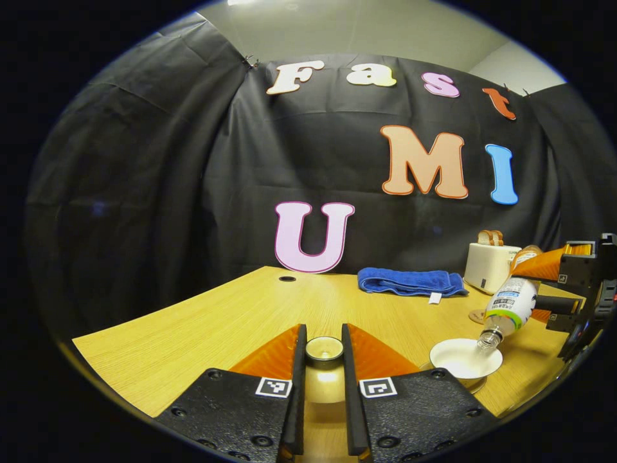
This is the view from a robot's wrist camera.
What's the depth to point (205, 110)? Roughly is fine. ~62 cm.
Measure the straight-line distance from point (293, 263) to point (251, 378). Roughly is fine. ~67 cm.
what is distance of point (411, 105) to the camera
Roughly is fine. ~63 cm.
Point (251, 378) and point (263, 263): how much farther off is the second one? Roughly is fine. ~70 cm.
